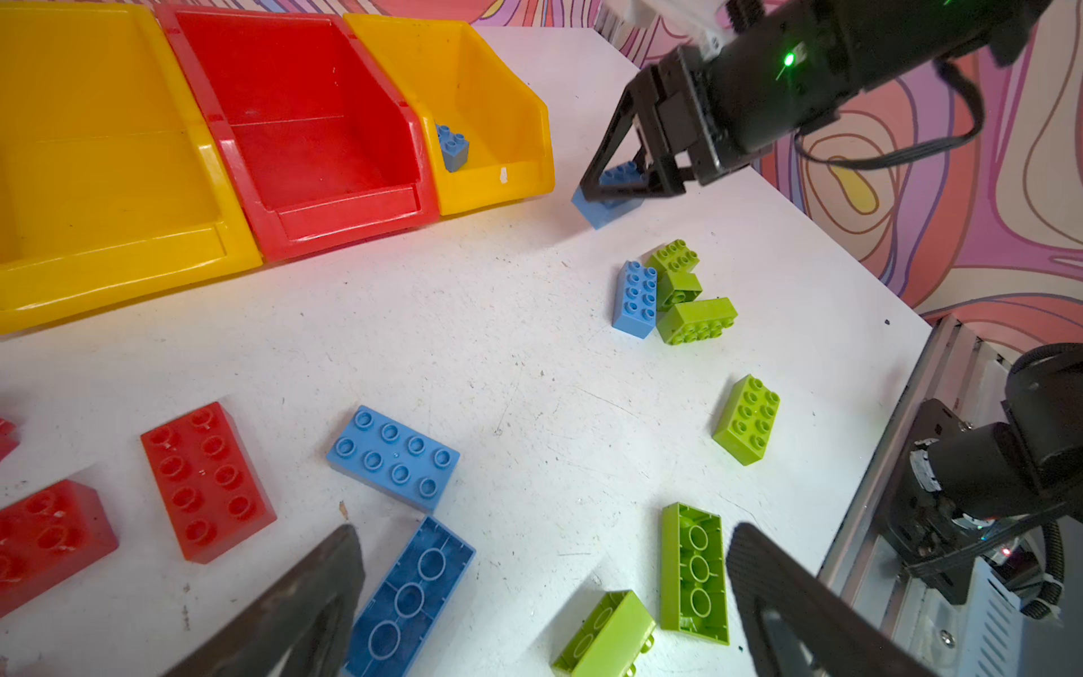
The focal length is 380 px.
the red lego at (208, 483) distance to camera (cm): 18.3
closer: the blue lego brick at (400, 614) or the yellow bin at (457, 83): blue lego brick
